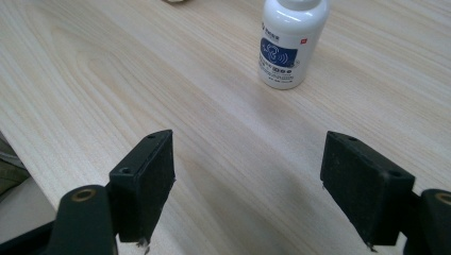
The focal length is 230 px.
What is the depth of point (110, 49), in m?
0.168
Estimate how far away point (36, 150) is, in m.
0.139
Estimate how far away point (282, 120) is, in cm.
13.7
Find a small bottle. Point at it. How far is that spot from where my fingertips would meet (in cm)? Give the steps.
Where the fingertips would meet: pixel (243, 140), depth ~ 11.2 cm
Small bottle: pixel (289, 43), depth ~ 11.0 cm
Ahead = object depth - fingertip depth = 11.0 - 11.2 = -0.2 cm
Right of the fingertips ~ 2.2 cm
Down from the fingertips ~ -4.7 cm
Straight-line distance = sqrt(ahead**2 + right**2 + down**2) = sqrt((-0.2)**2 + 2.2**2 + (-4.7)**2) = 5.2 cm
